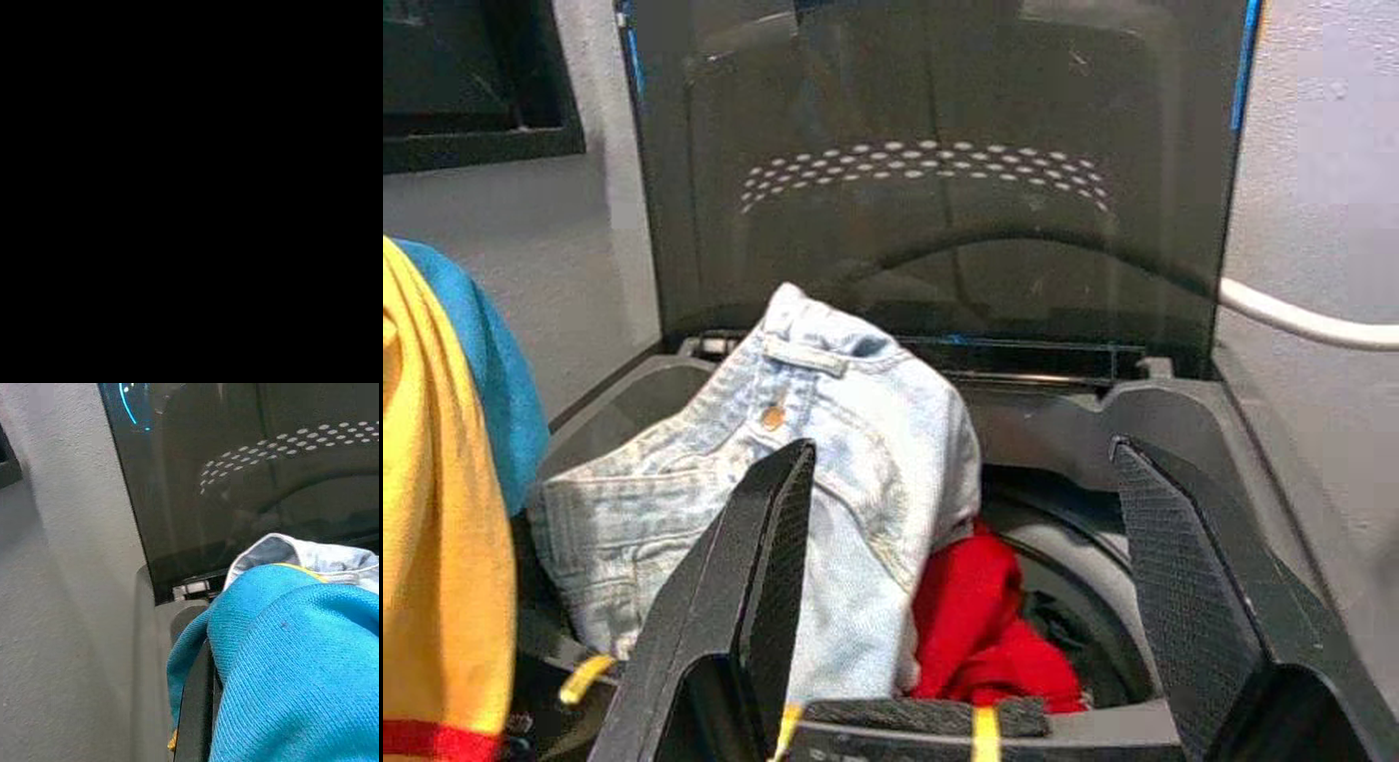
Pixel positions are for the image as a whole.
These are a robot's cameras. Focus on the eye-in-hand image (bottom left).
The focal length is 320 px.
Question: Next, the distance between pixel (375, 474) and the blue cloth seen at (330, 667). Use m.
Answer: Approximately 0.394 m

Question: Can you estimate how far pixel (317, 661) is from pixel (293, 682)? Use m.
Answer: Approximately 0.007 m

Question: What is the depth value of pixel (180, 451)? Use m.
Answer: Approximately 0.329 m

Question: Is the blue cloth seen at (330, 667) further away from the camera than pixel (45, 742)?
Answer: No

Question: How far from the camera would you say pixel (166, 612) is? Use m.
Answer: Approximately 0.350 m

Question: From the camera, how far is pixel (375, 474)? Use m.
Answer: Approximately 0.374 m

Question: In the actual world, pixel (166, 612) is how far from pixel (18, 620)? Use m.
Answer: Approximately 0.161 m

